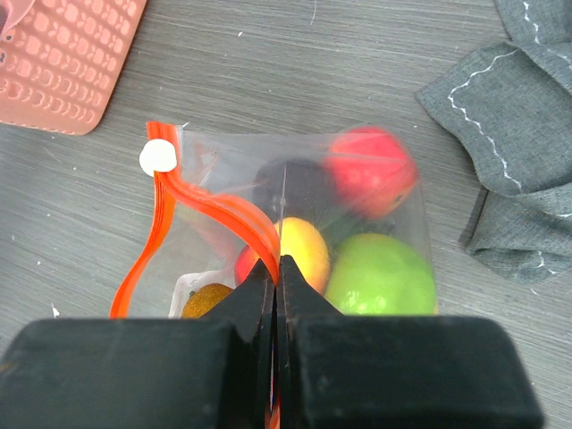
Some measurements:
- which is nearer, the point at column 455, row 86 or the point at column 99, row 222
- The point at column 455, row 86.
- How far is the point at column 382, row 325 from the point at column 143, row 89 (cm)?
- 45.7 centimetres.
- Compute the depth of the point at column 345, row 31 in camera coordinates. In cm, please.
- 35.7 centimetres.
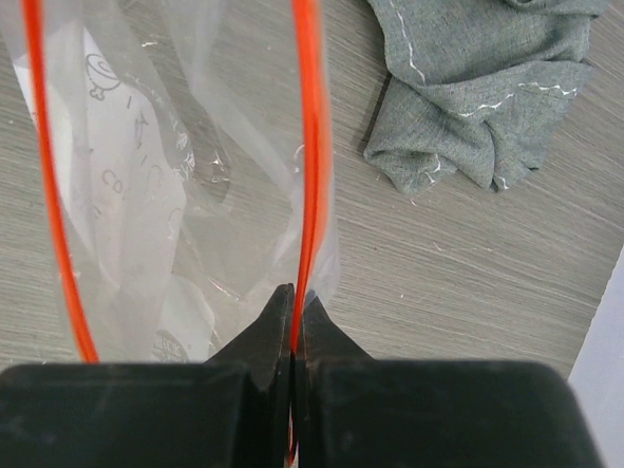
- which is nearer, the point at column 610, row 465 or the point at column 266, row 120
- The point at column 266, row 120.
- How far is the point at column 592, row 457 from the point at column 471, row 138 (cm)?
- 32.1 centimetres.
- Compute the depth of the point at column 592, row 457 in camera coordinates. In cm, please.
- 3.0 centimetres.
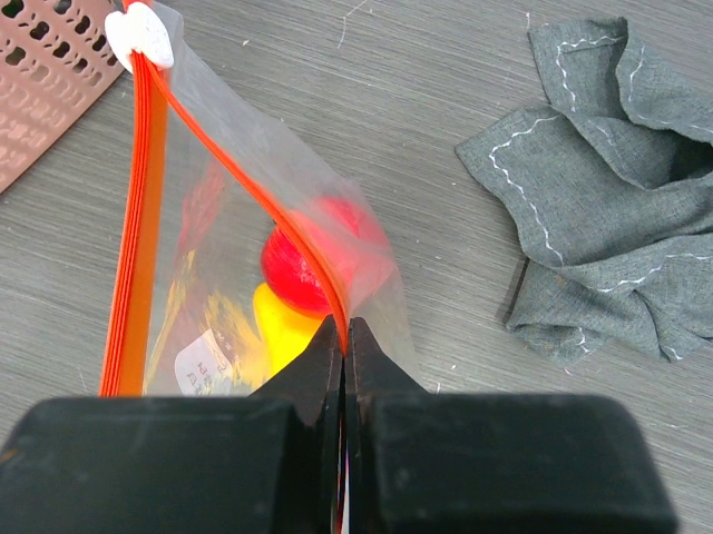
- which is nearer, the point at column 394, row 293 or the point at column 334, row 356
- The point at column 334, row 356.
- How far is the point at column 627, row 307 from the point at column 241, row 126 (cm)?
- 34.0 centimetres.
- Compute the depth of the point at column 644, row 36 in camera coordinates. In cm, please.
- 38.1 centimetres.
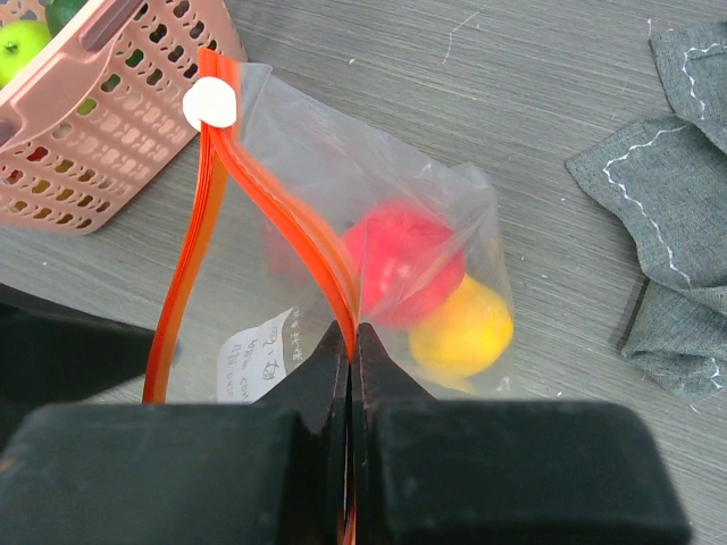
- which is nearer, the point at column 326, row 334 or the point at column 317, row 140
- The point at column 326, row 334.
- How far is the point at column 712, row 413 from the point at column 556, row 196 (cm)?
- 19.7 centimetres.
- Compute the depth of the point at column 650, row 215 in camera coordinates. In cm, please.
- 33.2 centimetres.
